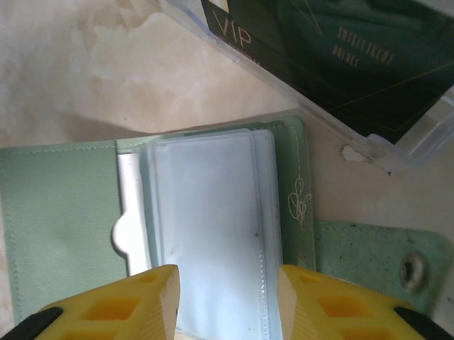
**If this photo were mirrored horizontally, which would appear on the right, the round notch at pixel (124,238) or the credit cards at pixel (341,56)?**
the round notch

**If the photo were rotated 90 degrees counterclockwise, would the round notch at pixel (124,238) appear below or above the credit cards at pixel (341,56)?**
below

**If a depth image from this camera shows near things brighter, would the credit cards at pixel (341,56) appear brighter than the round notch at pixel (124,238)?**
yes

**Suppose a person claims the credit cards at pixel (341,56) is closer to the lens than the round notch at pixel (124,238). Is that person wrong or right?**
right

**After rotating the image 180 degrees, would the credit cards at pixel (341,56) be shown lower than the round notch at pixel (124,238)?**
yes

